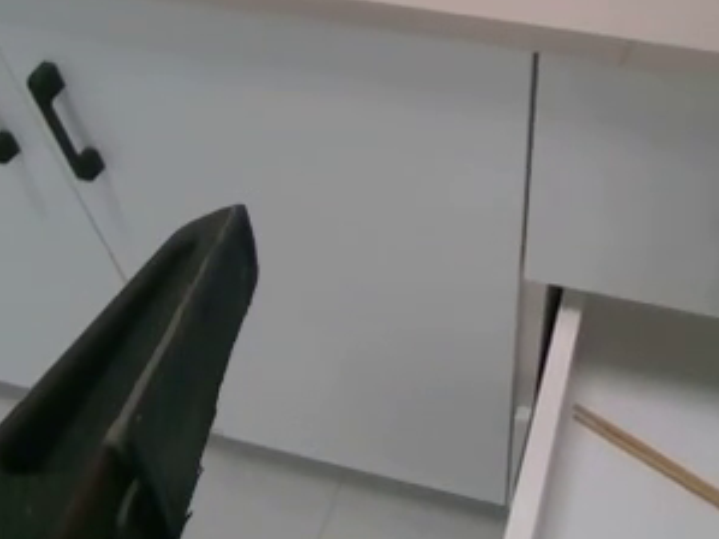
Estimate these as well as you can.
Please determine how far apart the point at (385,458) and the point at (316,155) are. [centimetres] 45 cm
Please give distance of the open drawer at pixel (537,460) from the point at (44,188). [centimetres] 46 cm
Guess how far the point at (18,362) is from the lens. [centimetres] 101 cm
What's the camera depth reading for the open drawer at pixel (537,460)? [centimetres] 52 cm
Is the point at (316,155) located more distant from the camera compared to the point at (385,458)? no
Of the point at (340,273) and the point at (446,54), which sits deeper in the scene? the point at (340,273)
